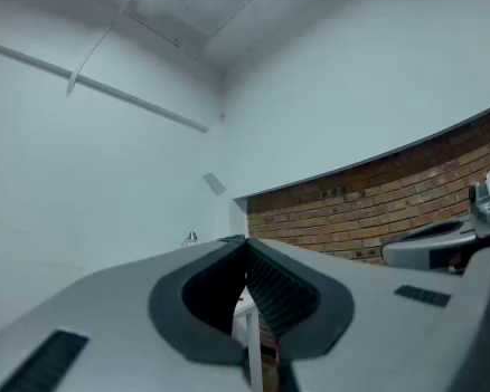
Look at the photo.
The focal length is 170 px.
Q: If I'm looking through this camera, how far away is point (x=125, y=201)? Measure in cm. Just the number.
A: 97.7
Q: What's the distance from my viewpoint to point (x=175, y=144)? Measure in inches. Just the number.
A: 51.9
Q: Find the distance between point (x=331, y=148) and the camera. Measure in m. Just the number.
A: 0.916
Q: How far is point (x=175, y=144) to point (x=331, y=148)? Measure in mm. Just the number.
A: 1190
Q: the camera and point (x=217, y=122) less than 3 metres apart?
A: Yes
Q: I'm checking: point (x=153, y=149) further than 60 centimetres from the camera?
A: Yes
